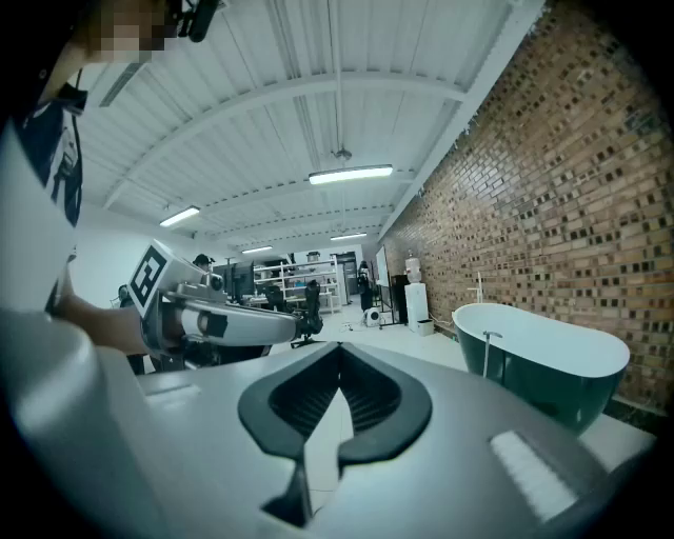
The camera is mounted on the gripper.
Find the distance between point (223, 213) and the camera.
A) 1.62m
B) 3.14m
B)
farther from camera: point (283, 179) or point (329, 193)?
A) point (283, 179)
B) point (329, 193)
B)
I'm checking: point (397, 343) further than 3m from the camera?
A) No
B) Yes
A)
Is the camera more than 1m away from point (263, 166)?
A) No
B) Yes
B)
